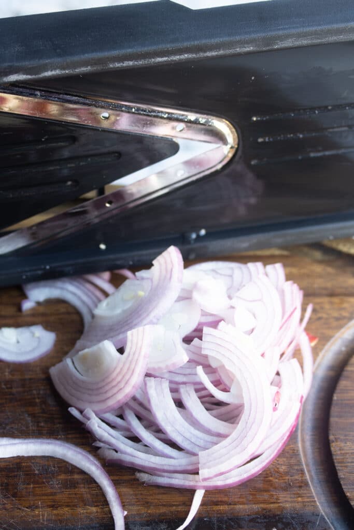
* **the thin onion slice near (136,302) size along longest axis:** 6.6 centimetres
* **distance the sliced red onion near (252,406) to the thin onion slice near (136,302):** 7.6 centimetres
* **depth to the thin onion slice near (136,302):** 42.9 centimetres
